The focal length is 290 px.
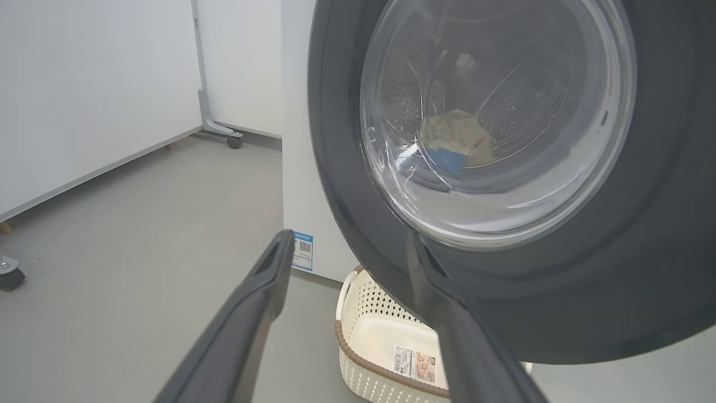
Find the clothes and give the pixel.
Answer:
(454,138)

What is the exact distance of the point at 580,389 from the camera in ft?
1.746

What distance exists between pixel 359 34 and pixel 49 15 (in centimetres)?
78.1

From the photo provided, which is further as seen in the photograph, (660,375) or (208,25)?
(208,25)

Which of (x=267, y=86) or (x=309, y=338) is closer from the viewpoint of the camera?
(x=309, y=338)

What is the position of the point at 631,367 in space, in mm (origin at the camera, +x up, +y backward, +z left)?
(-339, -579, -557)

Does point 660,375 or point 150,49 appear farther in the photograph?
point 150,49

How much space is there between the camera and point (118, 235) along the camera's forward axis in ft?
2.370

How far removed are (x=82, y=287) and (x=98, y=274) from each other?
3.8 cm

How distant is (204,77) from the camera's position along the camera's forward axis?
1.098 m

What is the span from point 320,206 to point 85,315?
51.2cm

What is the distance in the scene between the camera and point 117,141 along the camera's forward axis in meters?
0.861

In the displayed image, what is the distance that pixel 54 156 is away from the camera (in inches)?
27.83

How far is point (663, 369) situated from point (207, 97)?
5.144 feet

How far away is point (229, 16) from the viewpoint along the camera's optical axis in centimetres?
95.0

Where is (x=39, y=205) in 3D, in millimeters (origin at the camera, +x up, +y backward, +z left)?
(-13, -785, 940)

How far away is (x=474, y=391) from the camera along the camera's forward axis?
0.057 metres

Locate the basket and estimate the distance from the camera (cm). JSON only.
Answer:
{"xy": [386, 341], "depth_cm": 56.7}

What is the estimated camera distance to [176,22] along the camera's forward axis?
92.5 centimetres
